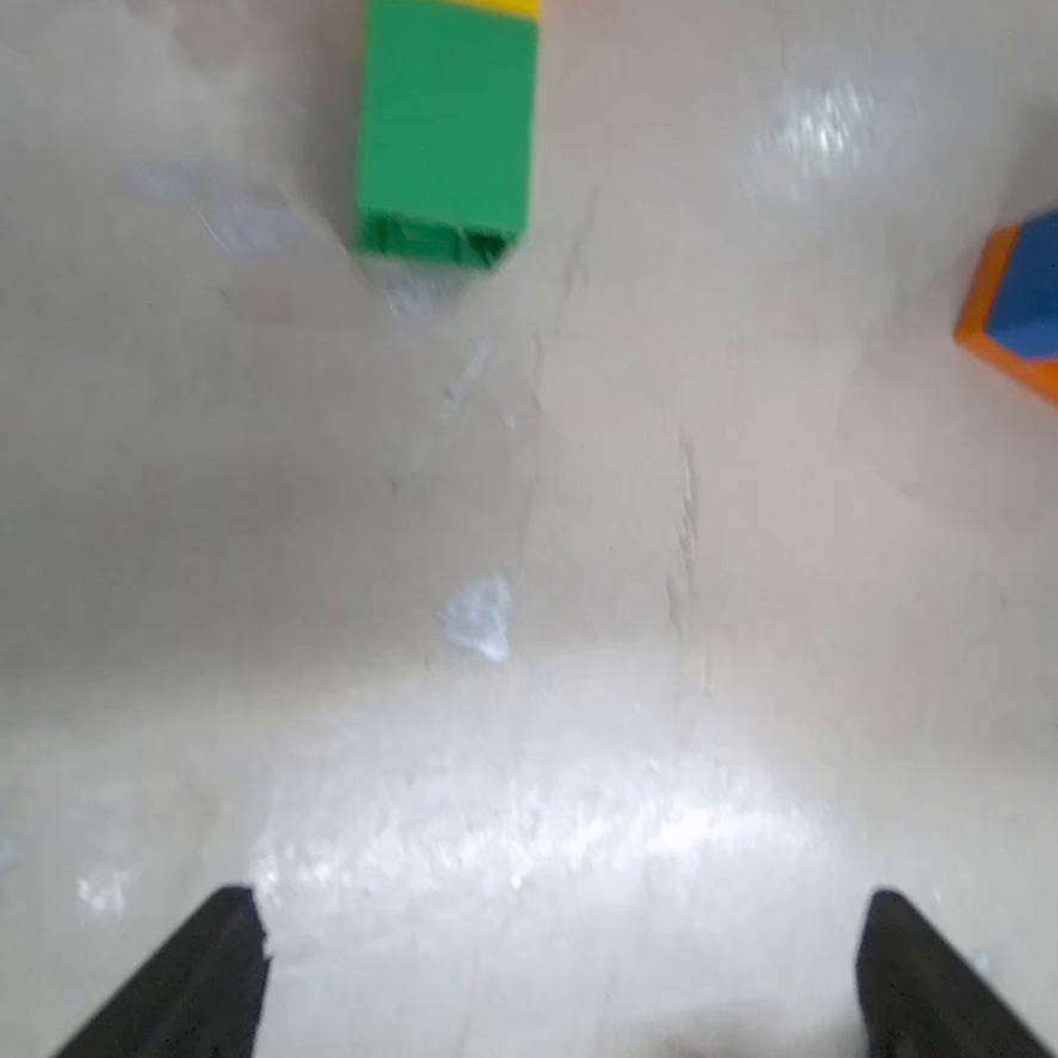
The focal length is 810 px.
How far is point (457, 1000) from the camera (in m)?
0.177
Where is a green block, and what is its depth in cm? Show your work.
Pixel: (447, 55)
Edge pixels: (362, 121), (532, 132)
Size in pixels = √((532 − 362)² + (132 − 121)²) = 170 px
Real size ≈ 3.1 cm
Distance from the camera = focal length × real size / size in pixels = 810 × 3.1 / 170 = 14.8 cm
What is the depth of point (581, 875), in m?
0.185
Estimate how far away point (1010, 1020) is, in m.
0.073
